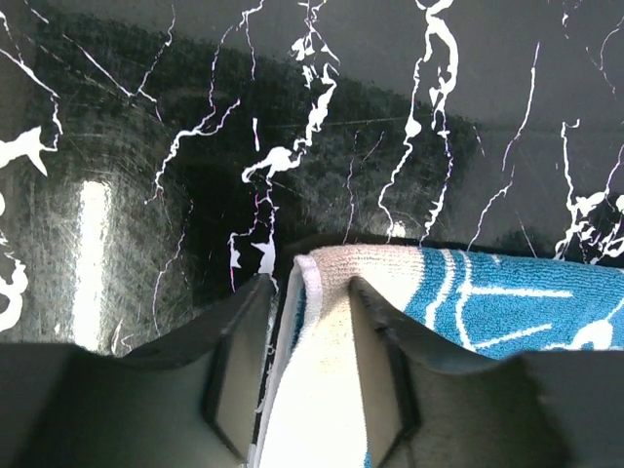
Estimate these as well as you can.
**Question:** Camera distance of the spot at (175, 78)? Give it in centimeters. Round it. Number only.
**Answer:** 12

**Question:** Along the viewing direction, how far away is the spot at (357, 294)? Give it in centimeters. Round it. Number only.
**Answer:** 12

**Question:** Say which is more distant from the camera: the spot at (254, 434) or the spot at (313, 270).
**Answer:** spot at (254, 434)

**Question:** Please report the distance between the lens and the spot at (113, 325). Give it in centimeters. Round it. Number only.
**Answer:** 14

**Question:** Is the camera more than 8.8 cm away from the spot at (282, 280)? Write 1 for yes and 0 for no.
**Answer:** 1

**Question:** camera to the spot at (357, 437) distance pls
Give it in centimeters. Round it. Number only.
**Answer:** 18

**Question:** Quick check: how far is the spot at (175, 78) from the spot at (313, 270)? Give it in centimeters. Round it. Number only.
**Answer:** 8

